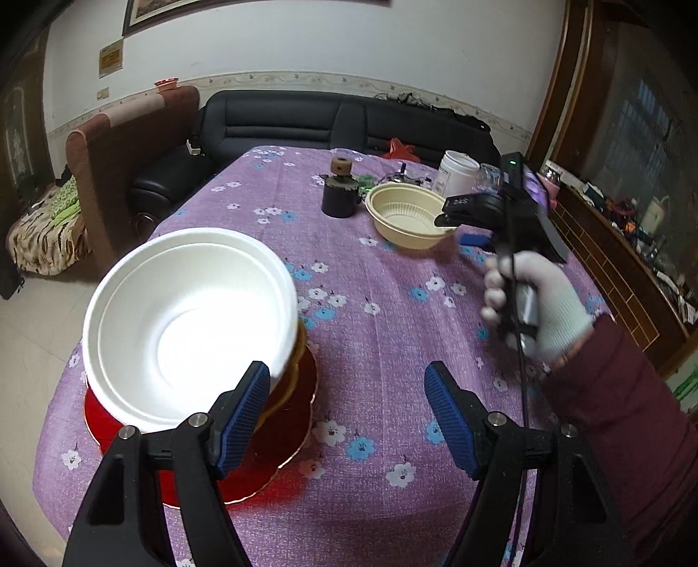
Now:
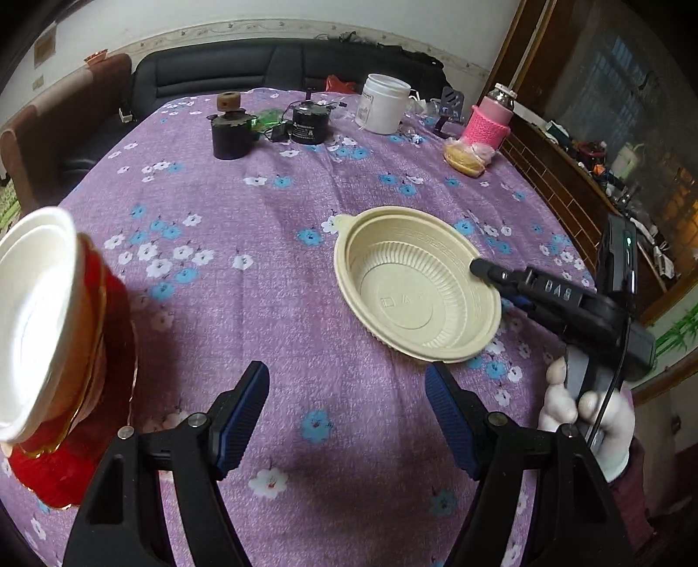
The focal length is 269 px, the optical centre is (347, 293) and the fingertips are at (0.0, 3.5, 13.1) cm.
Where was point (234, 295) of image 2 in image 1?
[370, 334]
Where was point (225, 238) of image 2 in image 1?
[353, 287]
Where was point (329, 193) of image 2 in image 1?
[428, 259]
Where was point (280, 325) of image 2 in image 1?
[407, 359]
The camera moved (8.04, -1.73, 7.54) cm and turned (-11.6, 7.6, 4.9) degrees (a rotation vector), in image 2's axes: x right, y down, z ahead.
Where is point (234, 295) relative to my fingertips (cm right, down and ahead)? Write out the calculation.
In image 1: (370, 334)
Lens distortion: too large to triangulate
Depth ≈ 20.9 cm
Right of the camera ≈ -9.4 cm
Down from the camera ≈ 0.2 cm
From the fingertips = (right, down, depth) − fingertips = (-9.4, 0.2, 20.9) − (0.0, 3.5, 13.1) = (-9.4, -3.3, 7.8) cm
Is that point where the fingertips would close? no
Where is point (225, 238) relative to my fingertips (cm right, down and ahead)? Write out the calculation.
In image 1: (353, 287)
Lens distortion: too large to triangulate
Depth ≈ 23.8 cm
Right of the camera ≈ -11.9 cm
Down from the camera ≈ -5.4 cm
From the fingertips = (right, down, depth) − fingertips = (-11.9, -5.4, 23.8) − (0.0, 3.5, 13.1) = (-11.9, -8.9, 10.7) cm
Is that point where the fingertips would close? no
